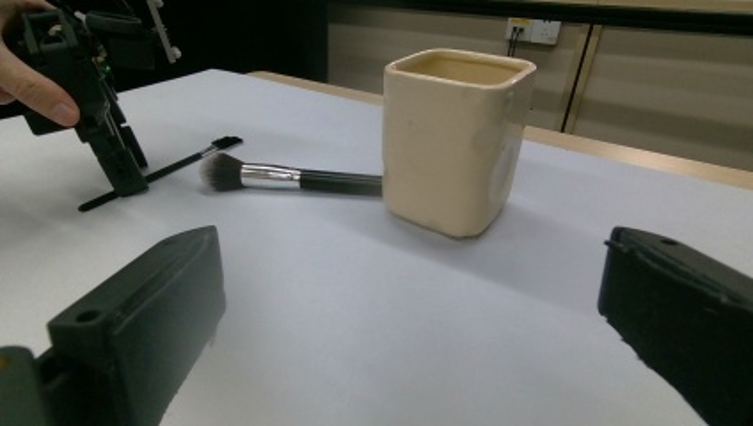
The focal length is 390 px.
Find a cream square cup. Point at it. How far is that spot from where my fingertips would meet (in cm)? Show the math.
Where the fingertips would meet: at (406, 234), depth ≈ 11.2 cm
Cream square cup: at (455, 91), depth ≈ 21.4 cm
Ahead = object depth - fingertip depth = 21.4 - 11.2 = 10.2 cm
Right of the fingertips ≈ 3.5 cm
Down from the fingertips ≈ -7.4 cm
Total distance = √(ahead² + right² + down²) = √(10.2² + 3.5² + (-7.4)²) = 13.1 cm
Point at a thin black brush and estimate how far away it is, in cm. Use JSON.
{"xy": [228, 174], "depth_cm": 31.9}
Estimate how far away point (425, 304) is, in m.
0.222
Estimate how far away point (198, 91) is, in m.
0.565
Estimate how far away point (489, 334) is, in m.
0.204
